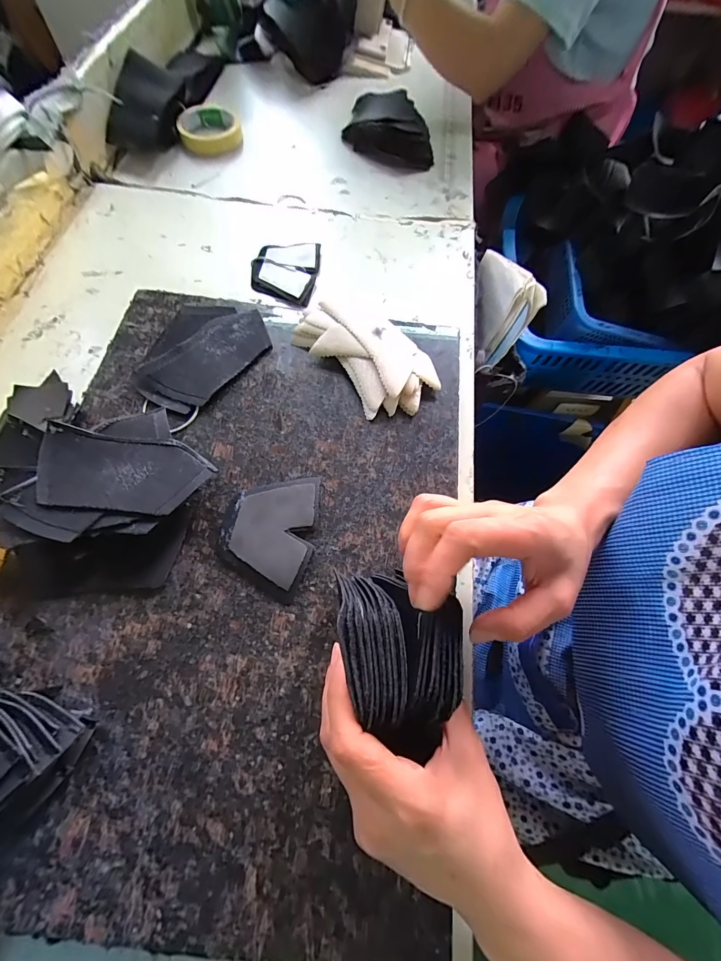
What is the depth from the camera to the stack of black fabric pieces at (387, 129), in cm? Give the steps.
Edge pixels: (341, 132), (429, 132)
Actual size across the line of sight ≈ 13.4 cm
Size in the image = 429 − 341 = 88 px
Focal length ≈ 370 px
Distance = focal length × actual size ÷ size in the image = 370 × 13.4 ÷ 88 = 56.3 cm
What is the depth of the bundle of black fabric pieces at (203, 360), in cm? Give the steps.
Edge pixels: (141, 394), (262, 319)
Actual size across the line of sight ≈ 14.4 cm
Size in the image = √((262 − 141)² + (394 − 319)²) = 142 px
Distance = focal length × actual size ÷ size in the image = 370 × 14.4 ÷ 142 = 37.5 cm
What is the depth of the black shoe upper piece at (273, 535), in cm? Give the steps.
Edge pixels: (288, 482), (288, 592)
Actual size across the line of sight ≈ 9.1 cm
Size in the image = 592 − 482 = 110 px
Distance = focal length × actual size ÷ size in the image = 370 × 9.1 ÷ 110 = 30.6 cm
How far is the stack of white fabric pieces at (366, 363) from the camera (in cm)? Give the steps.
Edge pixels: (311, 308), (415, 414)
Actual size across the line of sight ≈ 15.1 cm
Size in the image = √((415 − 311)² + (414 − 308)²) = 148 px
Distance = focal length × actual size ÷ size in the image = 370 × 15.1 ÷ 148 = 37.8 cm
